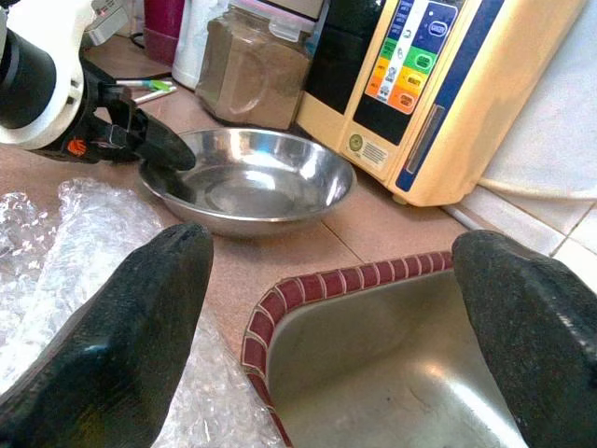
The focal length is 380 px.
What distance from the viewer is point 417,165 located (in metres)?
0.367

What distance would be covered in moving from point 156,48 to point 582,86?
0.594 meters

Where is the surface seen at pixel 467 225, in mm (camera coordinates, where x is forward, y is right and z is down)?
(427, 197, 7)

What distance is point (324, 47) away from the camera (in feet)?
1.485

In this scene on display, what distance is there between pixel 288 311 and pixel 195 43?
0.433 meters

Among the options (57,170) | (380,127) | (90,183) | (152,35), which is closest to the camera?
(90,183)

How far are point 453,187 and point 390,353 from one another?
0.621 ft

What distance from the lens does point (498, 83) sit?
0.337 meters

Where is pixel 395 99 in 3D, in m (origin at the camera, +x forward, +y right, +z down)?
(0.378, 0.099, -0.122)

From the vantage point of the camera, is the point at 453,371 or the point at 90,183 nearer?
the point at 90,183

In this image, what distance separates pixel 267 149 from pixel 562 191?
0.331 m

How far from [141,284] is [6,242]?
0.144 meters

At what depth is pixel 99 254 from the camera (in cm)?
15.1

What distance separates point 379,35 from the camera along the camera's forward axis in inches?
15.27

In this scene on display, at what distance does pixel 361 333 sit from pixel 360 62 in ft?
0.940

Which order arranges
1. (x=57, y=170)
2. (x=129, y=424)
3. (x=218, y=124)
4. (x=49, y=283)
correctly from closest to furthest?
(x=129, y=424) → (x=49, y=283) → (x=57, y=170) → (x=218, y=124)

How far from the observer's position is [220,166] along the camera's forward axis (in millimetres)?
338

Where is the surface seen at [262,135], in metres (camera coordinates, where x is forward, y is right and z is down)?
(0.352, -0.033, -0.079)

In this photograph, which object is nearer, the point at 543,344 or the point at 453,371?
the point at 543,344

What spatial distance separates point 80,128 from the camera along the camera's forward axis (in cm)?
21.3

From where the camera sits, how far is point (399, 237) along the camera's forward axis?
354 millimetres

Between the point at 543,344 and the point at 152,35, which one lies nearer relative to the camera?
the point at 543,344

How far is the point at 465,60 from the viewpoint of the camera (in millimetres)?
325
